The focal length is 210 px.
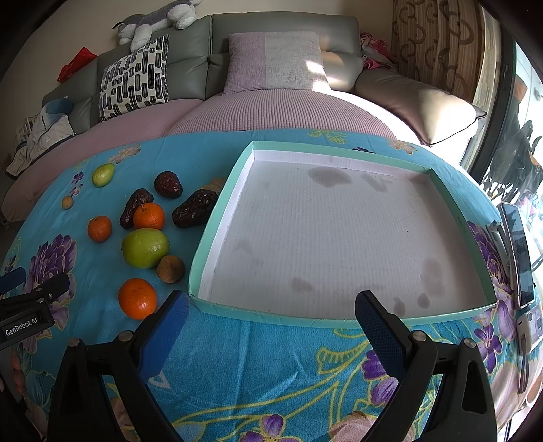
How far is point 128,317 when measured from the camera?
144 millimetres

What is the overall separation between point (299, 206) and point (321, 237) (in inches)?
1.90

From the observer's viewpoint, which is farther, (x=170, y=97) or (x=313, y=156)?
(x=170, y=97)

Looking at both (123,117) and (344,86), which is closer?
(123,117)

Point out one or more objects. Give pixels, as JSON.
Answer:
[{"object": "phone", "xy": [519, 251]}, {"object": "grey sofa", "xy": [281, 24]}]

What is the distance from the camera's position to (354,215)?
219 millimetres

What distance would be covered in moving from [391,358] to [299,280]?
0.112 meters

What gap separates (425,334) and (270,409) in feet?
0.358

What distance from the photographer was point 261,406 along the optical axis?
0.106 metres

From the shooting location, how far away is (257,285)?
0.169 metres

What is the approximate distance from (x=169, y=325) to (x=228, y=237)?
127 mm

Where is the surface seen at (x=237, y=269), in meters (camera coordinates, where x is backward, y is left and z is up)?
(-0.178, 0.029, -0.031)

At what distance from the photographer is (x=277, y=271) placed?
177mm

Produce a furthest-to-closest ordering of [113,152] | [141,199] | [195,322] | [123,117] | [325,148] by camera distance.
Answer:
[123,117], [113,152], [325,148], [141,199], [195,322]

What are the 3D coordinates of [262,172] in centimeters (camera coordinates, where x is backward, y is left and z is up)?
(-27.3, 1.0, 8.3)

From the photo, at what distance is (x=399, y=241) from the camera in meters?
0.194

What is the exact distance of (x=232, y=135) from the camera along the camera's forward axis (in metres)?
0.364

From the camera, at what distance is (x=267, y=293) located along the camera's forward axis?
6.46 inches
